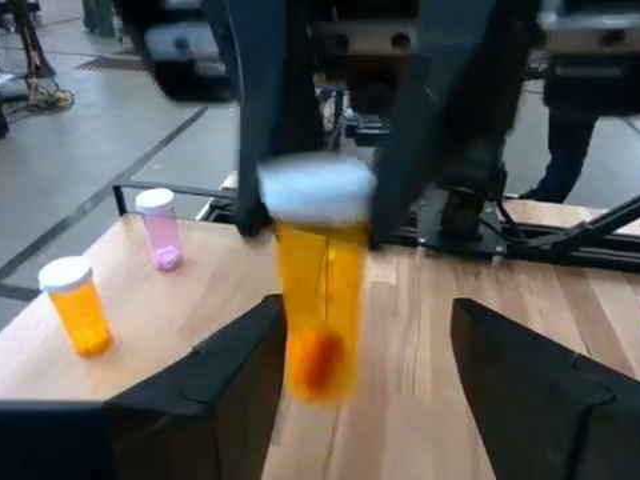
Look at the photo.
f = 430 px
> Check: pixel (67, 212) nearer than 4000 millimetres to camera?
yes
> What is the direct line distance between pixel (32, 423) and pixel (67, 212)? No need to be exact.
2538 millimetres
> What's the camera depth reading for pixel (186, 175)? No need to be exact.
2586 millimetres
